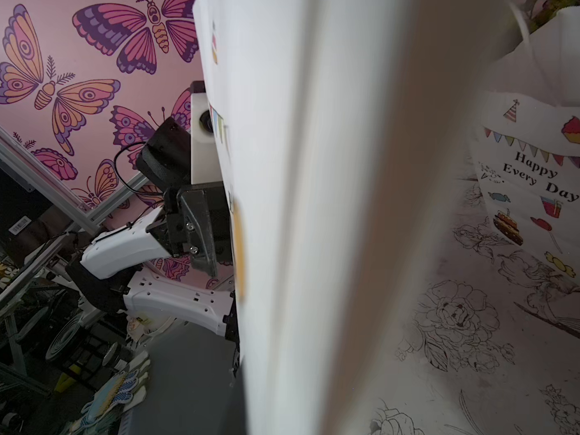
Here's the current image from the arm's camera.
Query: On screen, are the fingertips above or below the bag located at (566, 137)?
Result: below
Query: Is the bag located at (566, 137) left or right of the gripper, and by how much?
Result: 28.9 cm right
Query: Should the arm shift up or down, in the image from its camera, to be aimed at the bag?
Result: up
